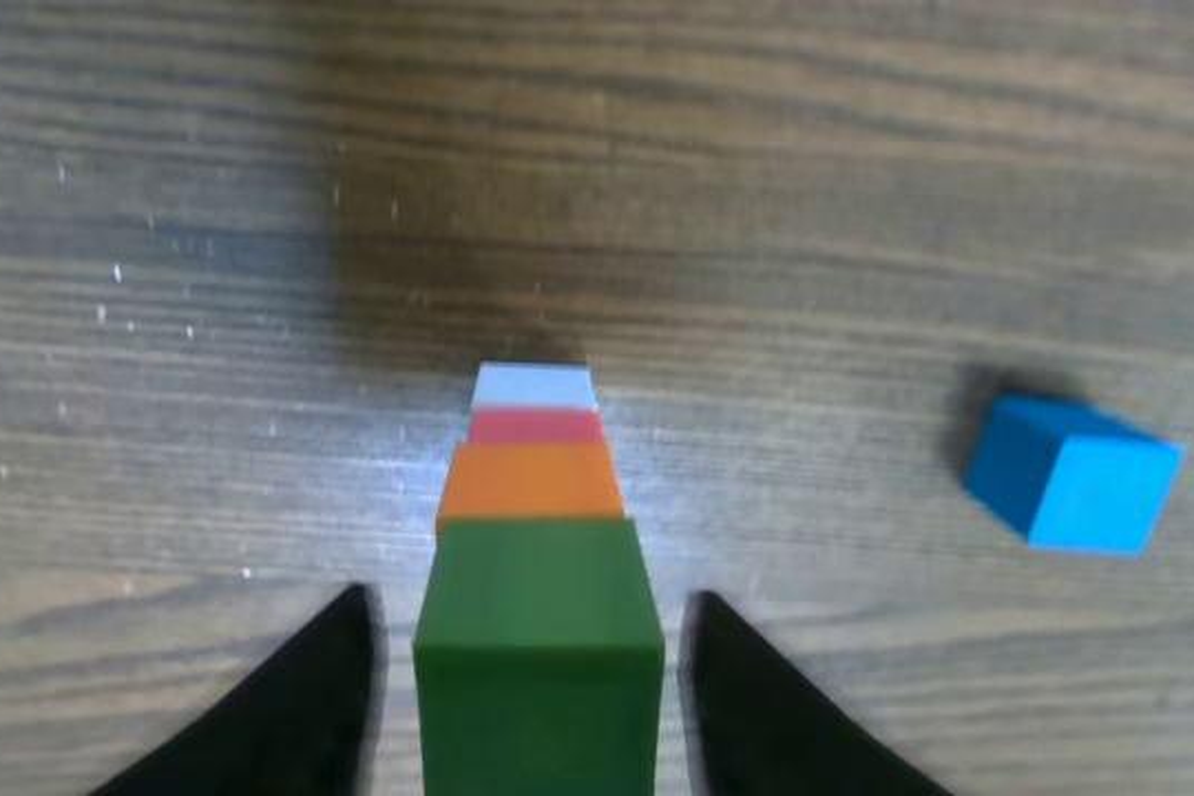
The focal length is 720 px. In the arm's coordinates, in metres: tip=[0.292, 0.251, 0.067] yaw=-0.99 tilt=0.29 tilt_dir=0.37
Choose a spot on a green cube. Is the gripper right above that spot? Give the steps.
Green cube: at (538, 642)
Going straight down, the gripper lands at: (536, 619)
Offset right in the picture ≈ 0.000 m
Offset up in the picture ≈ 0.011 m (measured parallel to the ground, though from here the point appears below the landing spot)
Picture right, in the arm's axes = (cos(yaw), sin(yaw)) = (cos(-0.99), sin(-0.99)) = (0.549, -0.836)
Picture up, in the arm's axes = (-sin(yaw), cos(yaw)) = (0.836, 0.549)
Move = offset right × picture right + offset up × picture up = 0.000 × (0.549, -0.836) + 0.011 × (0.836, 0.549) = (0.009, 0.006) m
New position = tip + move = (0.292, 0.251) + (0.009, 0.006) = (0.301, 0.257) m
Length of the move = √(0.009² + 0.006²) = 0.011 m
Lined up (within 0.02 m)? 0.011 < 0.02, so yes
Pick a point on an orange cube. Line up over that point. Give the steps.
Orange cube: at (531, 478)
Going straight down, the gripper lands at: (536, 619)
Offset right in the picture ≈ -0.001 m
Offset up in the picture ≈ 0.013 m
Picture right, in the arm's axes = (cos(yaw), sin(yaw)) = (cos(-0.99), sin(-0.99)) = (0.549, -0.836)
Picture up, in the arm's axes = (-sin(yaw), cos(yaw)) = (0.836, 0.549)
Move = offset right × picture right + offset up × picture up = -0.001 × (0.549, -0.836) + 0.013 × (0.836, 0.549) = (0.010, 0.008) m
New position = tip + move = (0.292, 0.251) + (0.010, 0.008) = (0.302, 0.259) m
Length of the move = √(0.010² + 0.008²) = 0.013 m
Lined up before moving (within 0.02 m)? 0.013 < 0.02, so yes
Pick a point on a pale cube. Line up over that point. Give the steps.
Pale cube: at (533, 388)
Going straight down, the gripper lands at: (536, 619)
Offset right in the picture ≈ -0.001 m
Offset up in the picture ≈ 0.014 m
Picture right, in the arm's axes = (cos(yaw), sin(yaw)) = (cos(-0.99), sin(-0.99)) = (0.549, -0.836)
Picture up, in the arm's axes = (-sin(yaw), cos(yaw)) = (0.836, 0.549)
Move = offset right × picture right + offset up × picture up = -0.001 × (0.549, -0.836) + 0.014 × (0.836, 0.549) = (0.011, 0.009) m
New position = tip + move = (0.292, 0.251) + (0.011, 0.009) = (0.303, 0.260) m
Length of the move = √(0.011² + 0.009²) = 0.014 m
Lined up before moving (within 0.02 m)? 0.014 < 0.02, so yes
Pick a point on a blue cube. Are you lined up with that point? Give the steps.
Blue cube: at (1071, 478)
Going straight down, the gripper lands at: (536, 619)
Offset right in the picture ≈ 0.113 m
Offset up in the picture ≈ -0.008 m (measured parallel to the ground, though from here the point appears above the landing spot)
Picture right, in the arm's axes = (cos(yaw), sin(yaw)) = (cos(-0.99), sin(-0.99)) = (0.549, -0.836)
Picture up, in the arm's axes = (-sin(yaw), cos(yaw)) = (0.836, 0.549)
Move = offset right × picture right + offset up × picture up = 0.113 × (0.549, -0.836) + (-0.008) × (0.836, 0.549) = (0.055, -0.099) m
New position = tip + move = (0.292, 0.251) + (0.055, -0.099) = (0.347, 0.152) m
Length of the move = √(0.055² + (-0.099)²) = 0.113 m
Lined up (within 0.02 m)? 0.113 ≥ 0.02, so no
